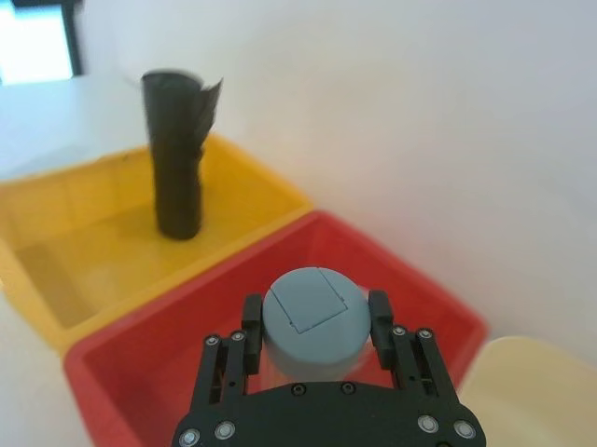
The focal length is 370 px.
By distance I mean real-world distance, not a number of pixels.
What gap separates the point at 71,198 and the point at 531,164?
0.405 m

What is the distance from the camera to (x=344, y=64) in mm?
388

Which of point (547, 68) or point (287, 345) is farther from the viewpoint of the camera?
point (547, 68)

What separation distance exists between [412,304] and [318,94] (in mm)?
258

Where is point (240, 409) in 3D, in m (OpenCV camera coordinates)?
(-0.017, 0.054, 0.105)

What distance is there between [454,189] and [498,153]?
54mm

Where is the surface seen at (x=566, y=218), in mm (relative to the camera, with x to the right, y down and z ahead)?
(216, -4, 294)

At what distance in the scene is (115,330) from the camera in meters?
0.209

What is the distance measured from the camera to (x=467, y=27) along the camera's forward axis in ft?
0.964

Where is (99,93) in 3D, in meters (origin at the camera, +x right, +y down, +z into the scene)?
(-0.292, -0.190, 0.529)

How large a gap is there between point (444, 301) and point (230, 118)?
1.260 ft

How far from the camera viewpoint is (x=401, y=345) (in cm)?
14.3

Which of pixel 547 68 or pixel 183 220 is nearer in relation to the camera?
pixel 547 68

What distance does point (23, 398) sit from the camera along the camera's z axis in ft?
0.760

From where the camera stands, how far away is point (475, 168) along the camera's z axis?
33.2cm

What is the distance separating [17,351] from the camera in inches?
9.82

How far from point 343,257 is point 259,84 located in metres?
0.269

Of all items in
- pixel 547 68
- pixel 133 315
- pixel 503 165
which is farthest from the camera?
pixel 503 165

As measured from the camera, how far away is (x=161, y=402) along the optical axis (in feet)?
0.800

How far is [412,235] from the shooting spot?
0.399 m

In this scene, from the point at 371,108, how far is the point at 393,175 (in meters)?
0.075

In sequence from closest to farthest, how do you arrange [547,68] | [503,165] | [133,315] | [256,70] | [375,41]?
[133,315] → [547,68] → [503,165] → [375,41] → [256,70]

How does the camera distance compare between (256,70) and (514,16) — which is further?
(256,70)
